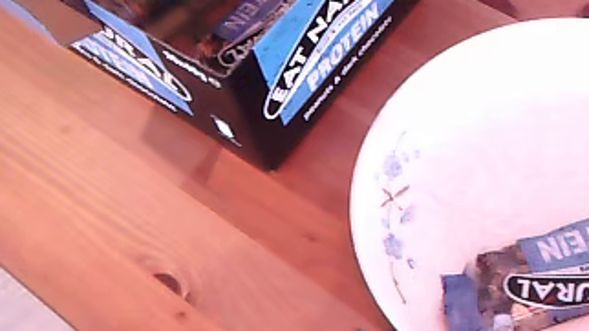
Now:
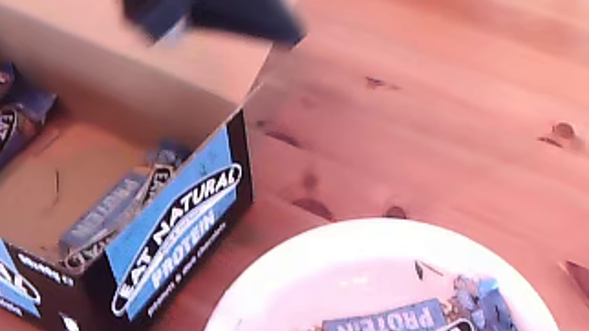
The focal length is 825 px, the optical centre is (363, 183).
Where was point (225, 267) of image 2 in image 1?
[390, 70]
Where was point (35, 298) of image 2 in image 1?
[186, 97]
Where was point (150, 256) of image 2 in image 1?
[305, 56]
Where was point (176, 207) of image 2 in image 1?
[334, 0]
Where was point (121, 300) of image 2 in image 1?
[274, 104]
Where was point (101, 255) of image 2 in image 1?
[249, 55]
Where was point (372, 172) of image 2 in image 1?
out of view
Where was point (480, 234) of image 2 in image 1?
out of view
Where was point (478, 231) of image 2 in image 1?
out of view
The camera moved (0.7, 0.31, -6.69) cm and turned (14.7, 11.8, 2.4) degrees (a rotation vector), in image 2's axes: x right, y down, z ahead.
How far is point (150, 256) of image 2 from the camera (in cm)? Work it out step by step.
In image 1: (305, 56)
Lens distortion: small
Without the rotation = (305, 56) rotated by (-14.7, -11.8, -2.4) degrees = (128, 275)
Disparity in x = 128 - 150 = -22 px
Pixels from centre = 128 - 363 = -235 px
Depth = (focal length * move right - pixels from centre * move ahead) / disparity = (825 * 0.7 - (-235) * (-6.69)) / (-22) = (577.5 - 1572.15) / (-22) = -994.65 / (-22) = 45.2 cm
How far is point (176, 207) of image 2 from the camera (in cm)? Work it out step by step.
In image 1: (334, 0)
Lens distortion: small
Without the rotation = (334, 0) rotated by (-14.7, -11.8, -2.4) degrees = (159, 218)
Disparity in x = 159 - 176 = -17 px
Pixels from centre = 159 - 363 = -204 px
Depth = (focal length * move right - pixels from centre * move ahead) / disparity = (825 * 0.7 - (-204) * (-6.69)) / (-17) = (577.5 - 1364.76) / (-17) = -787.26 / (-17) = 46.3 cm
